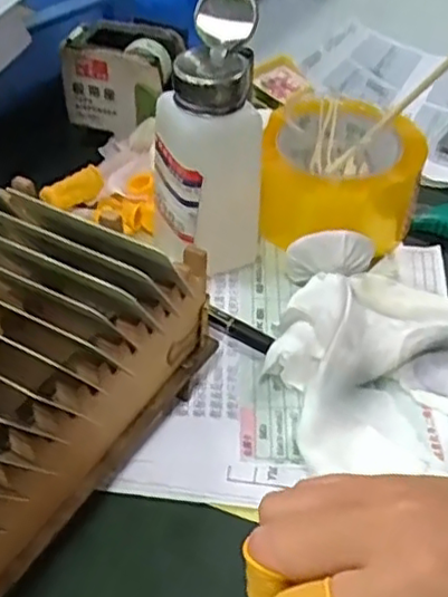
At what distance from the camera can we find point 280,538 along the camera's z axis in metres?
0.234

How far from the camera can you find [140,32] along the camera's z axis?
1.712 feet

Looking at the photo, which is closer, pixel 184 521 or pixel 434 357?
pixel 184 521

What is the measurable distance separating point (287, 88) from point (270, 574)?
0.469m

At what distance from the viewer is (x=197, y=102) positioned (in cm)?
38.3

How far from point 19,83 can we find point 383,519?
16.90 inches

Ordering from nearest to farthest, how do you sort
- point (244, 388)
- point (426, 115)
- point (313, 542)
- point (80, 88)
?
point (313, 542), point (244, 388), point (80, 88), point (426, 115)

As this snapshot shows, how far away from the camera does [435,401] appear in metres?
0.377

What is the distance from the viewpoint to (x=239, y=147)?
15.93 inches

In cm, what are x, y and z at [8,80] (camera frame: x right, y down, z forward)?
(-15.7, -15.8, 52.9)

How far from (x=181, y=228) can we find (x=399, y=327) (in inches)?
5.45

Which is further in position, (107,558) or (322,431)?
(322,431)

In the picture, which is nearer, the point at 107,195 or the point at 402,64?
the point at 107,195

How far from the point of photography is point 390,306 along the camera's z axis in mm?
411

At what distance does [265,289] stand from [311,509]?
215 millimetres

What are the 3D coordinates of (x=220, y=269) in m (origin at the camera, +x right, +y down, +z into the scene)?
(-0.002, -0.018, 0.450)

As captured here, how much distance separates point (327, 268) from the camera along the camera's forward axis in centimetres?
41.7

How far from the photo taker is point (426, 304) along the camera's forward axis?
1.333 ft

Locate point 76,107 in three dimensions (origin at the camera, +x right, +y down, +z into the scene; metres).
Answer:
(-0.108, -0.139, 0.533)

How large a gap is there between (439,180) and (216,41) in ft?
0.739

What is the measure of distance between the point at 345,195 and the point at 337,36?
0.881 feet

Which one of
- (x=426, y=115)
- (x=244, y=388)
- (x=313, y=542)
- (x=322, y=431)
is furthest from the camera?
(x=426, y=115)

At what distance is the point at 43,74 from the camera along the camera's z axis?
526 mm
